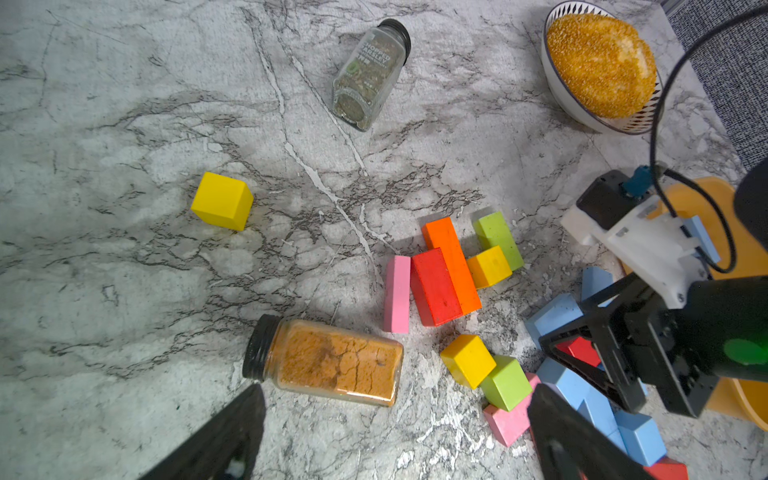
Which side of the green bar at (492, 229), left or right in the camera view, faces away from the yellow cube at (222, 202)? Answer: right
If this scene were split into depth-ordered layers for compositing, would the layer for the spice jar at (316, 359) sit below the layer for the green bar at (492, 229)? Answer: no
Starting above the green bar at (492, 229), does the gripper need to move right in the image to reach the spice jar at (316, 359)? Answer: no
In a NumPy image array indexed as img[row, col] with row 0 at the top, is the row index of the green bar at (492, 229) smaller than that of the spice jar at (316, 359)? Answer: yes
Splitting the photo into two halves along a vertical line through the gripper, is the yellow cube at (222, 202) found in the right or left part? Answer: left
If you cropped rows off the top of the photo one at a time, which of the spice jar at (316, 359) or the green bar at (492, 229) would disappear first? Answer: the green bar
